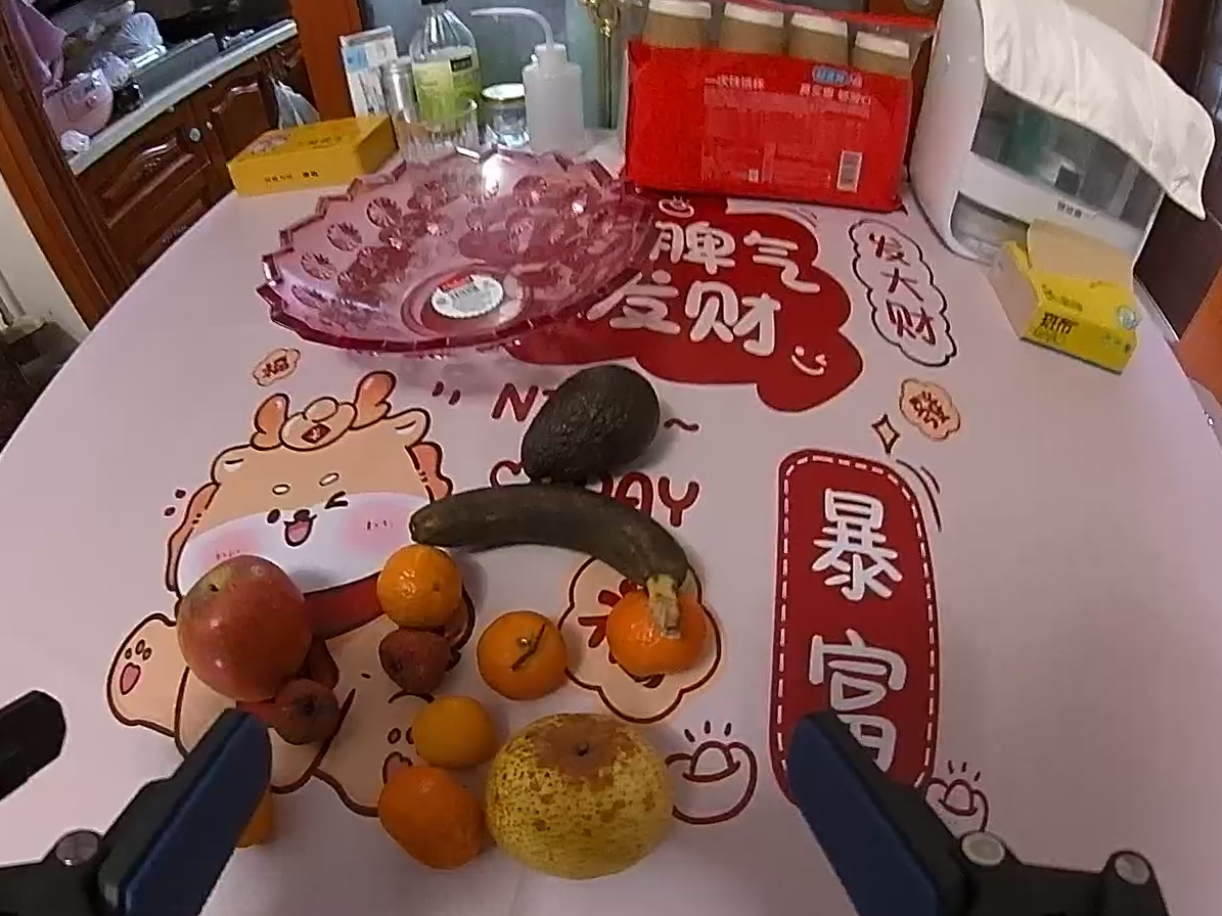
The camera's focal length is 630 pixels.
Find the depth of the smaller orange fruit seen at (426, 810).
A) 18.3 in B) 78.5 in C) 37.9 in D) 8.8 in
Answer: D
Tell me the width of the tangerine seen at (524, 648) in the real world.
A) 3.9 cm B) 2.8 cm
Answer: A
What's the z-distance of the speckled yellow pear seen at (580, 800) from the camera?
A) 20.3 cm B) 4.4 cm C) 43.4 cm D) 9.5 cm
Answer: A
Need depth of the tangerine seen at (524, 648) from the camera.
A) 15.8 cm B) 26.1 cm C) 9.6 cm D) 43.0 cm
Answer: B
